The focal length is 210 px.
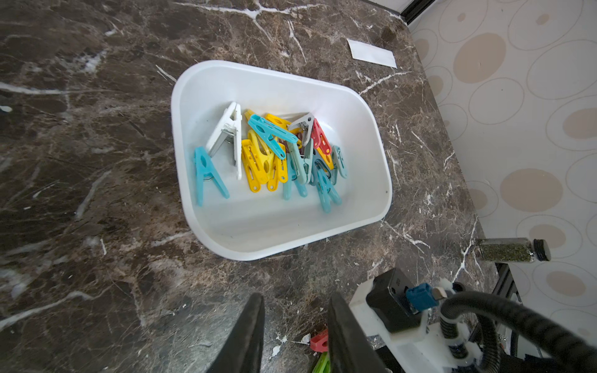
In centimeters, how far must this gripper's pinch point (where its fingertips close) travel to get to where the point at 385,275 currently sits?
10.7

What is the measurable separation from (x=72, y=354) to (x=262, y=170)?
7.62 inches

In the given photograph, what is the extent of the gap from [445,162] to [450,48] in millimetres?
313

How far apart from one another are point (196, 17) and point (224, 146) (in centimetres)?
15.8

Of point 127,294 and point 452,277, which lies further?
point 452,277

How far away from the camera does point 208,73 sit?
18.0 cm

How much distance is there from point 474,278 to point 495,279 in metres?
0.114

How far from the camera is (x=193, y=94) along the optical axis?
185 mm

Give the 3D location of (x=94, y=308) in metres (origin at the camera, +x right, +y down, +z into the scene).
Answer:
(-0.152, 0.086, 0.157)

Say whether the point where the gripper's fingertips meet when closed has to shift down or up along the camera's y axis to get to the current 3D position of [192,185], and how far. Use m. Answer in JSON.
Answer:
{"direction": "up", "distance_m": 0.052}

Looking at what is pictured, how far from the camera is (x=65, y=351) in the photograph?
14.6cm

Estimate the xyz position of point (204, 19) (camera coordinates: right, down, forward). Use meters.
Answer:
(-0.112, -0.194, 0.258)

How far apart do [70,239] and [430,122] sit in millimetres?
652

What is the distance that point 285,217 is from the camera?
25.4 cm

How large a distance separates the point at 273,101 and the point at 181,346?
246mm

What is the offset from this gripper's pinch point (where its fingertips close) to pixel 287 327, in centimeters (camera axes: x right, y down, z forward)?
(-0.8, 9.5, 13.5)

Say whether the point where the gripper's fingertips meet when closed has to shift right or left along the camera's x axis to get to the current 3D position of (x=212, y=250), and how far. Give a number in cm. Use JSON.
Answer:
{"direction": "left", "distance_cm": 5.9}

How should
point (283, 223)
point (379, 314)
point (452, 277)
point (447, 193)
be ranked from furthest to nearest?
1. point (447, 193)
2. point (452, 277)
3. point (283, 223)
4. point (379, 314)

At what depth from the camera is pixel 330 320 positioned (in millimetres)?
86

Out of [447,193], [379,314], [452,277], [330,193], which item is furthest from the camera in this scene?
[447,193]

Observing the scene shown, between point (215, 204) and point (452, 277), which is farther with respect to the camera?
point (452, 277)

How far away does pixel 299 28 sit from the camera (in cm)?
34.6

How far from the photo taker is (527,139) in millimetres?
504

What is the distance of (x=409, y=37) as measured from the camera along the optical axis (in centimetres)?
56.9

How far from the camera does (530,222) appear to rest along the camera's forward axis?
531 millimetres

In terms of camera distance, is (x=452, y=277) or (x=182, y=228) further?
(x=452, y=277)

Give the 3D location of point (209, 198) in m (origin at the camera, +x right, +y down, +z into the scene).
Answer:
(-0.088, 0.011, 0.214)
